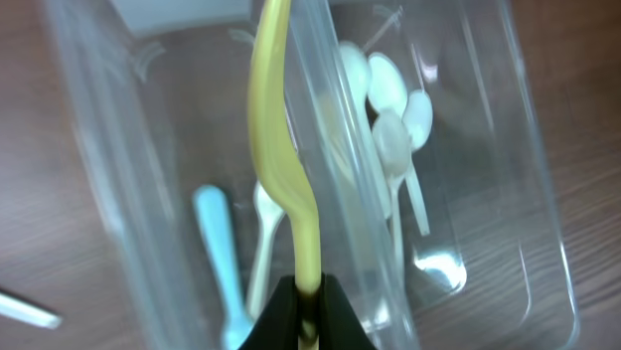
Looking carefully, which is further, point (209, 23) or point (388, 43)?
point (388, 43)

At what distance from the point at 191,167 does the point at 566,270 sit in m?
0.409

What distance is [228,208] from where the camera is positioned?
27.1cm

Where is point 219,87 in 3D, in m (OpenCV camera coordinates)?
(-0.077, -0.073, 0.272)

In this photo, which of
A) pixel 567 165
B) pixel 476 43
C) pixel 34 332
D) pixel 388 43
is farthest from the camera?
pixel 567 165

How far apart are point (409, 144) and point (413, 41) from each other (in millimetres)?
107

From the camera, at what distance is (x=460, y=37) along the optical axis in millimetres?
331

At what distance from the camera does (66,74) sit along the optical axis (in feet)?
0.809

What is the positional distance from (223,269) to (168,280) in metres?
0.043

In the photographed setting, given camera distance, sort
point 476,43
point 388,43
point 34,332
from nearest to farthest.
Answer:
point 34,332 < point 388,43 < point 476,43

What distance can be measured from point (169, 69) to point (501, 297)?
387 millimetres

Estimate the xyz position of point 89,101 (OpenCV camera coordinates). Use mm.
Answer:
(-172, -57, 250)

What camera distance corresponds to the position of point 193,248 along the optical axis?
10.38 inches

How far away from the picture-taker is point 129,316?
25.1cm

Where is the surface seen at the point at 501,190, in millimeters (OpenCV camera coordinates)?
(201, 16, 336)

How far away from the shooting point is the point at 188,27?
268 millimetres

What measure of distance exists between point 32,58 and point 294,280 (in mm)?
282

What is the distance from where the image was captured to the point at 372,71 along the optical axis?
0.949 ft

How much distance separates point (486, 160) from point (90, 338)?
38.8cm

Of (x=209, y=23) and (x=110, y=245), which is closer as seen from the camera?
(x=110, y=245)

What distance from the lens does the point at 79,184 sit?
246mm

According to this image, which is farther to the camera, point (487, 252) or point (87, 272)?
point (487, 252)

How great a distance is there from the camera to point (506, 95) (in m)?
0.342
